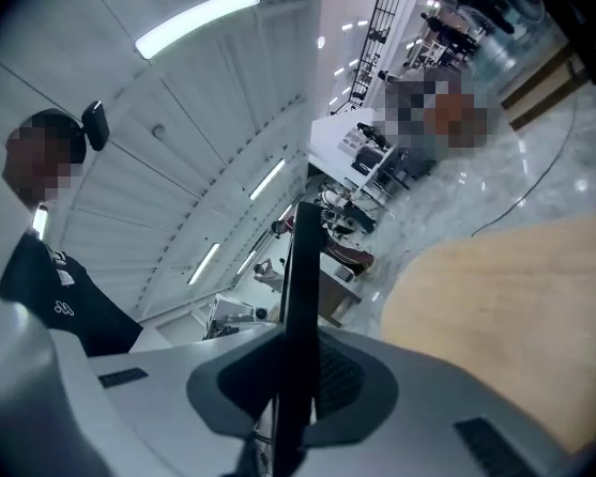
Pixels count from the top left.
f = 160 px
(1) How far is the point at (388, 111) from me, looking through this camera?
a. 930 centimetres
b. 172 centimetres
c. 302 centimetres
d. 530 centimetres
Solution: c.
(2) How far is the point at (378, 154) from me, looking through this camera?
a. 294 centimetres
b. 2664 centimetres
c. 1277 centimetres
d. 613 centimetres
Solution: a.
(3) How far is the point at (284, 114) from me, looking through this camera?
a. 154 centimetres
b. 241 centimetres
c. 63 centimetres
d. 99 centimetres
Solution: b.
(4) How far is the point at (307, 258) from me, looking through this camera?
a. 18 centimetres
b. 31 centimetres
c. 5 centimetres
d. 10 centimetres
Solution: d.
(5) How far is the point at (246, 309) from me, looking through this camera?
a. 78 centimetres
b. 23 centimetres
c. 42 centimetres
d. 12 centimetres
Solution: b.
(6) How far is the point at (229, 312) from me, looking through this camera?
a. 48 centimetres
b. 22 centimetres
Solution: b.
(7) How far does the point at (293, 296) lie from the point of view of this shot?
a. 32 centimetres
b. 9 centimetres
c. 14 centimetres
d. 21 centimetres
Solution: b.
